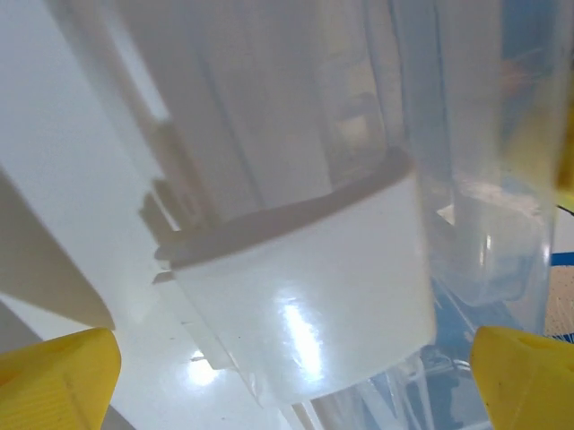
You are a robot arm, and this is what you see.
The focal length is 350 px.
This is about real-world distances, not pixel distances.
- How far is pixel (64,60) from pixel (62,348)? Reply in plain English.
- The distance from pixel (64,60) to pixel (62,348) is 4.3 inches.
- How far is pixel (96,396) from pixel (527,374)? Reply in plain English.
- The distance from pixel (96,396) to pixel (527,374) is 3.9 inches.
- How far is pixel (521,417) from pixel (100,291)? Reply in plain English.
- The distance from pixel (521,417) to pixel (100,291) is 5.7 inches.
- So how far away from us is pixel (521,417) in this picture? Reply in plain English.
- The estimated depth of pixel (521,417) from the camera is 2.9 inches.
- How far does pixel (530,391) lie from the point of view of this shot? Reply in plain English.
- Judging by eye, pixel (530,391) is 2.8 inches from the camera.
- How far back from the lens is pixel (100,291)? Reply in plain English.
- Pixel (100,291) appears at a camera distance of 5.7 inches.
